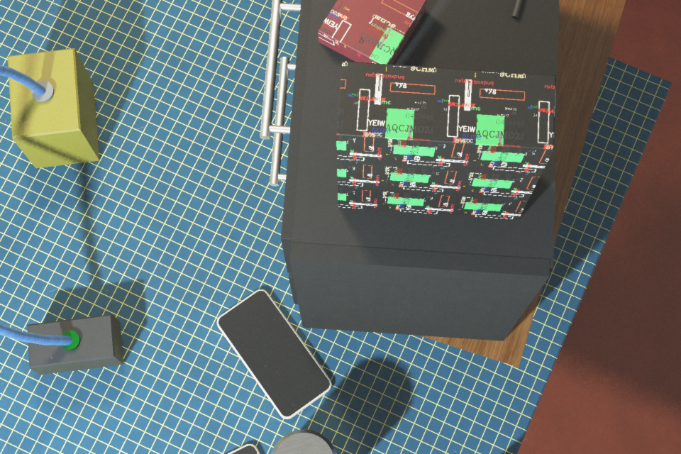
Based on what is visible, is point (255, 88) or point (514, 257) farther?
point (255, 88)

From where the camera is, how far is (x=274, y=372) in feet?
4.65

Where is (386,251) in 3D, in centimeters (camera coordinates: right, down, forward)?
(4.3, 2.3, 111.3)

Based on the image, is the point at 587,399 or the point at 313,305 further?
the point at 587,399

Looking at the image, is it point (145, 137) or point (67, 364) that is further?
point (145, 137)

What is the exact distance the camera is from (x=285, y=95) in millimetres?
1420

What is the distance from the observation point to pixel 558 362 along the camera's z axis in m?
2.29

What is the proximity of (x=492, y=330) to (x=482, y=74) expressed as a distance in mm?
496

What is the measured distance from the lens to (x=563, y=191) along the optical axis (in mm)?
1482

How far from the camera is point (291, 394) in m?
1.41

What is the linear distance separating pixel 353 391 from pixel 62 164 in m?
0.46

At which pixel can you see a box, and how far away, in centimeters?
(442, 139), 93.2 centimeters

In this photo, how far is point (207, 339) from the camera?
4.711ft

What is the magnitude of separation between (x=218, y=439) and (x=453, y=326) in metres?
0.30

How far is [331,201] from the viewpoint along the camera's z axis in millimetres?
1127

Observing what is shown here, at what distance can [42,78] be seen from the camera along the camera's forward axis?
55.31 inches

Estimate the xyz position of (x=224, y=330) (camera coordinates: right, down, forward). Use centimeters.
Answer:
(-13.8, 12.3, 143.0)

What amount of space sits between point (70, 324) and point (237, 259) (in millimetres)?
213
